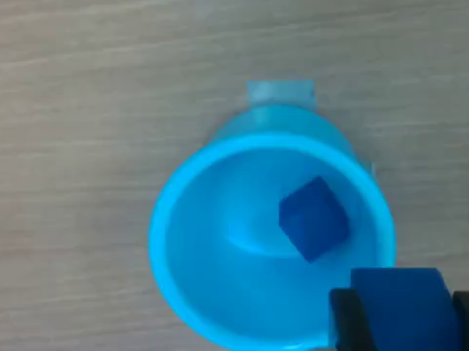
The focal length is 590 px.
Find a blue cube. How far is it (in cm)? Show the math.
Location: (313, 219)
Opposite edges: (294, 191), (332, 249)
Span in the image = √((332 − 294)² + (249 − 191)²) = 69 px
True span ≈ 3.5 cm
Distance from the camera = focal length × true span ÷ span in the image = 590 × 3.5 ÷ 69 = 29.9 cm
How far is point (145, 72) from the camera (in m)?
0.29
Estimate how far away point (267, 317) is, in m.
0.26
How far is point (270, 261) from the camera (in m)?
0.31
